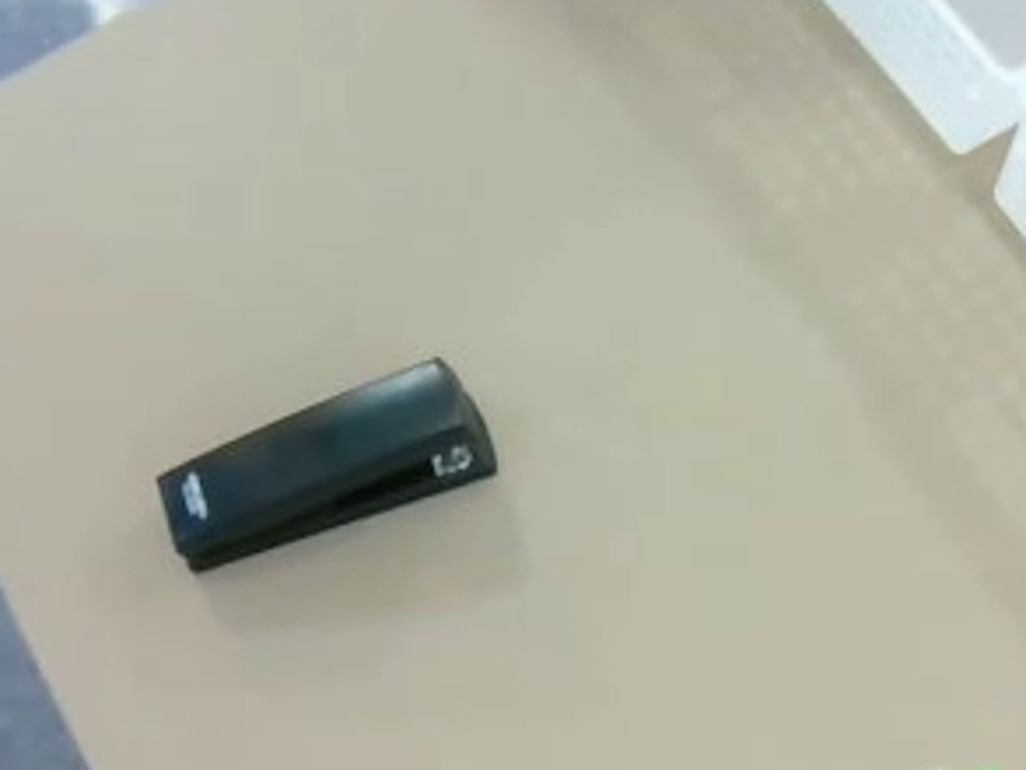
Question: Along the viewing direction, how far away is the table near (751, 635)? [meters]
Answer: 0.450 meters

Question: How far from the camera would you say the stapler is? [meters]
Answer: 0.431 meters

Question: how long is the thing, the stapler
[meters]
Answer: 0.115 meters

